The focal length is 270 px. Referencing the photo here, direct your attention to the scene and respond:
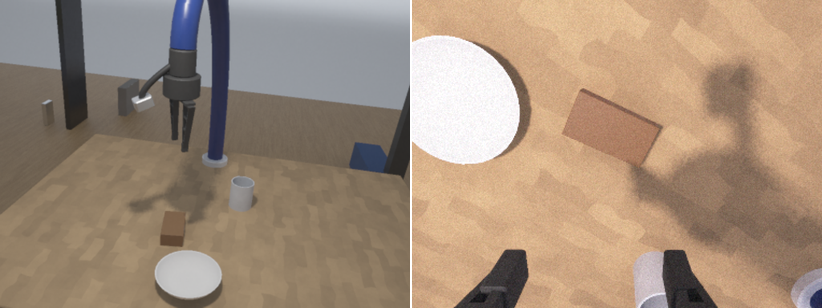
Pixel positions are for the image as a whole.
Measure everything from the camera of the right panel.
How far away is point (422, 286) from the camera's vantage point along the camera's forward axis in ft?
1.39

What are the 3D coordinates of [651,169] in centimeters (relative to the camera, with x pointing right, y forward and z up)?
(4.9, 36.1, -2.2)

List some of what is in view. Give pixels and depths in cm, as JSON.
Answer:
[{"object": "bowl", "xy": [453, 99], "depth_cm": 32.9}, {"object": "mug", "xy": [649, 288], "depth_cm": 34.1}, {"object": "block", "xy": [610, 128], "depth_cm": 30.9}]

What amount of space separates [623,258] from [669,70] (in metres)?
0.28

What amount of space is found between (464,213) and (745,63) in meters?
0.42

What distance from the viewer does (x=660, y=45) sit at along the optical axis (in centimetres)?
31.1

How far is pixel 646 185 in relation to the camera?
368mm

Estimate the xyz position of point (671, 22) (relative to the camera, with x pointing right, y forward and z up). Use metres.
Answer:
(0.064, 0.304, 0.149)

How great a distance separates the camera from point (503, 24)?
0.31 meters

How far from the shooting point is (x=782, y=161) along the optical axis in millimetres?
356

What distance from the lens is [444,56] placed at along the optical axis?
0.31m

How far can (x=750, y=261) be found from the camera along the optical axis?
1.342 feet

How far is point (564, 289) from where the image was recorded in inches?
16.79
